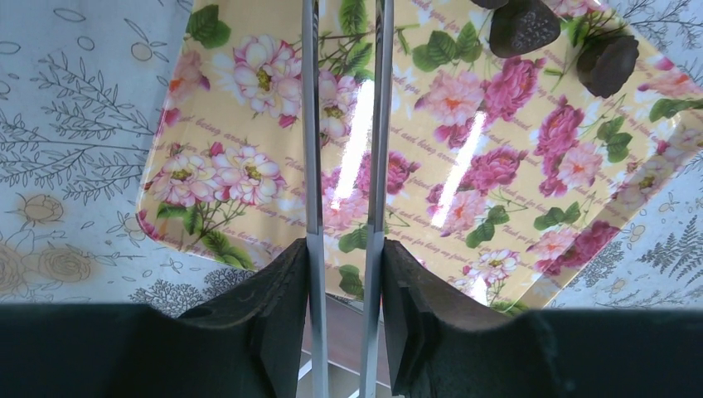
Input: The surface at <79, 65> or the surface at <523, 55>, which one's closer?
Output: the surface at <79, 65>
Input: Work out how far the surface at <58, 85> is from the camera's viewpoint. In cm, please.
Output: 16.3 centimeters
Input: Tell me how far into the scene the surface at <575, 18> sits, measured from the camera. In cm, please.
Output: 17.9 centimeters
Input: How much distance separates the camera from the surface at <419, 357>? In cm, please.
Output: 7.5 centimeters
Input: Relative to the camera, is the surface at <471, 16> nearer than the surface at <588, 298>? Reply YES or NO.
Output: YES
